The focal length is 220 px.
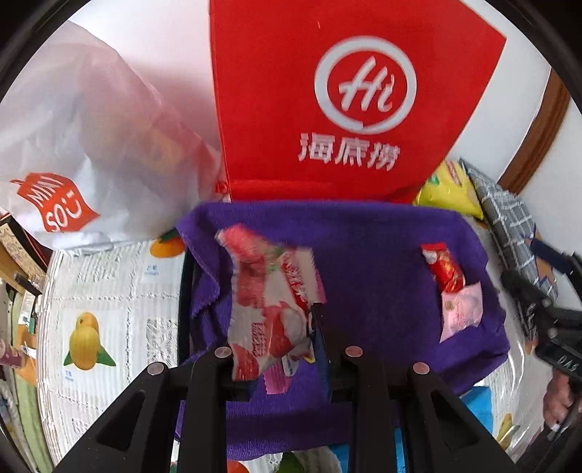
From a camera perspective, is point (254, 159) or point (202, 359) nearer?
point (202, 359)

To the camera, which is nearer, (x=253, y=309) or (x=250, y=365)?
(x=250, y=365)

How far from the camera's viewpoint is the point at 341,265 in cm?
21.6

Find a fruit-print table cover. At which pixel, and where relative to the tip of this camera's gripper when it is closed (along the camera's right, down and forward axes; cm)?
(109,309), offset (-18.2, 2.4, 4.0)

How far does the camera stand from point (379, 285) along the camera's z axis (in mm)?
209

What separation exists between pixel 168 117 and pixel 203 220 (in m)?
0.11

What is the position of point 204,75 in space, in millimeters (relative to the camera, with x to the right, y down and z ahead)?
(-97, -207, 186)

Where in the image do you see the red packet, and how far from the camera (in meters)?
[446,269], 0.199 meters

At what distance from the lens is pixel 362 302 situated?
19.8cm

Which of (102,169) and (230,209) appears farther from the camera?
(230,209)

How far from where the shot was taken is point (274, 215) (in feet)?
0.70

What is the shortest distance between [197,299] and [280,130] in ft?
0.49

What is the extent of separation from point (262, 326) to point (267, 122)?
0.471ft

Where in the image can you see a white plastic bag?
(91, 146)

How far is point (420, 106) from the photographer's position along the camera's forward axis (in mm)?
131

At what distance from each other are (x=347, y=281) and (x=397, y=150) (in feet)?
0.44

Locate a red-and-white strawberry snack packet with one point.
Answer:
[269, 302]

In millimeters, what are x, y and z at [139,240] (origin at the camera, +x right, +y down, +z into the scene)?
(-161, -14, 204)

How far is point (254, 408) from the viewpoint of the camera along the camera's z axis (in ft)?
0.47

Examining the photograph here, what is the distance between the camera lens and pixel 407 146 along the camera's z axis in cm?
16.9

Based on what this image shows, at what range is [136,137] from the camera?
0.13 m
